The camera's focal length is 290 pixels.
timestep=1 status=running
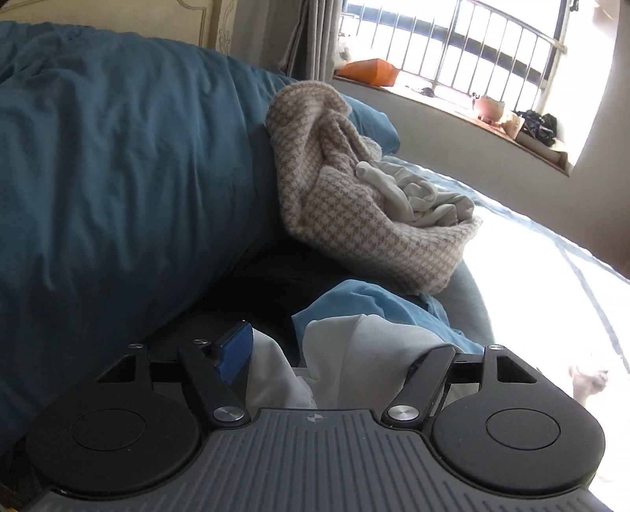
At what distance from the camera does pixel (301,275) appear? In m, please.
0.340

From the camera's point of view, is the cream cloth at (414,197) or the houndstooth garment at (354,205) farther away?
cream cloth

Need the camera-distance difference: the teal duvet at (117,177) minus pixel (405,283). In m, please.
-0.162

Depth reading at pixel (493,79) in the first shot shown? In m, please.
1.470

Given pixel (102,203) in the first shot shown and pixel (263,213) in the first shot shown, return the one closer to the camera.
pixel (102,203) in the first shot shown

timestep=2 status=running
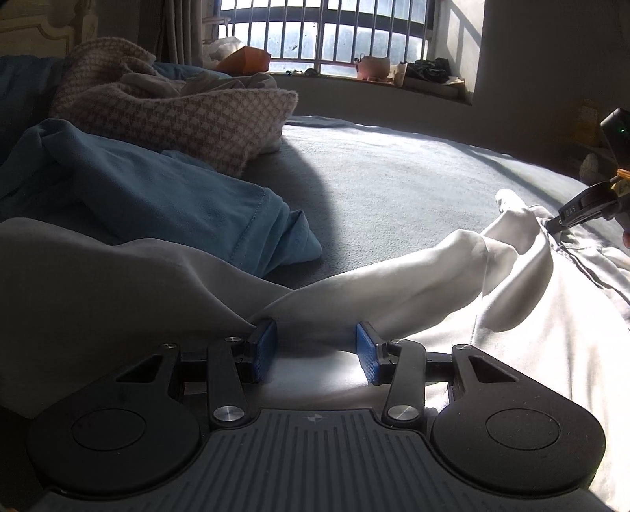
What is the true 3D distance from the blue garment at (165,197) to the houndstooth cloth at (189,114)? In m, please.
0.162

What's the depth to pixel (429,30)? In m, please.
1.485

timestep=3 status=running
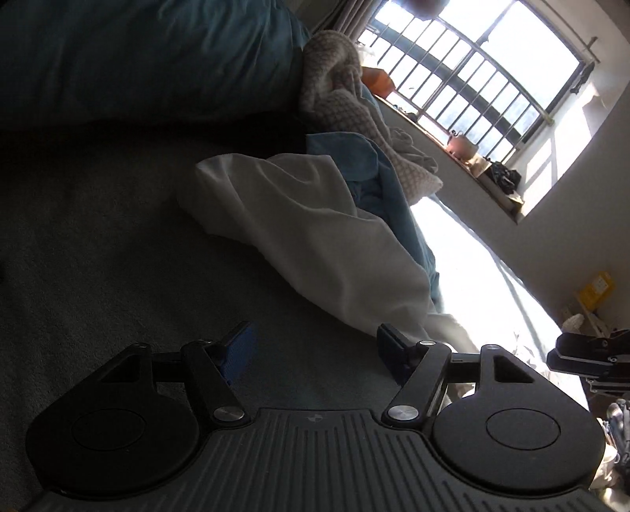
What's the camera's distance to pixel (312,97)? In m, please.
0.373

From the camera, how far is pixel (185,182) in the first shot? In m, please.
0.269

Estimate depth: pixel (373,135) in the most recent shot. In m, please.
0.386

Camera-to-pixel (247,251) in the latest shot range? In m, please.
0.249

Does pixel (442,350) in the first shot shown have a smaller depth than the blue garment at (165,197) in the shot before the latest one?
yes

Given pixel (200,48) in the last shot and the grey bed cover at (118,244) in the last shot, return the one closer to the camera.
grey bed cover at (118,244) in the last shot

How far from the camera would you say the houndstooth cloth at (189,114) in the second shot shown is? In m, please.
0.252

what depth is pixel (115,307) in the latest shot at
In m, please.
0.149

